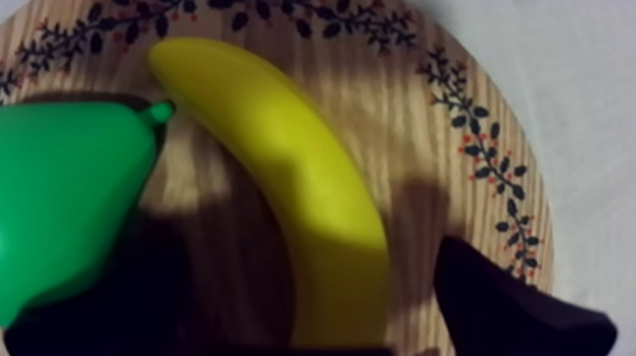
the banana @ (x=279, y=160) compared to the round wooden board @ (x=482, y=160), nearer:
the banana
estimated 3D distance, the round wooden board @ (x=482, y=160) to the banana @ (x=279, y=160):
0.091 m
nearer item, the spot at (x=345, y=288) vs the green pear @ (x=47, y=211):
the green pear @ (x=47, y=211)
